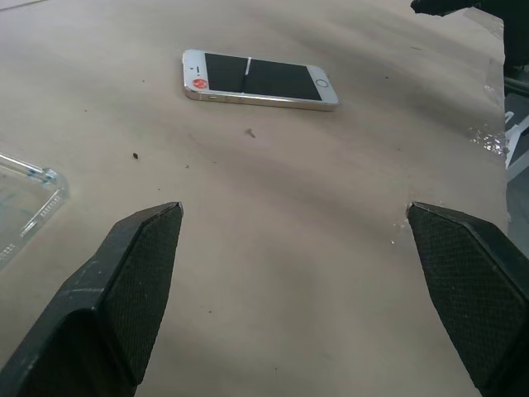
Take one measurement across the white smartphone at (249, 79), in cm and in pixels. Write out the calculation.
Actual size ≈ 11.5 cm
Edges: (183, 73), (331, 87)
Size in pixels = √((331 − 183)² + (87 − 73)²) = 149 px
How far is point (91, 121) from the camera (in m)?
0.179
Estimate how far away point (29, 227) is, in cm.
13.2
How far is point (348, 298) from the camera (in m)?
0.146
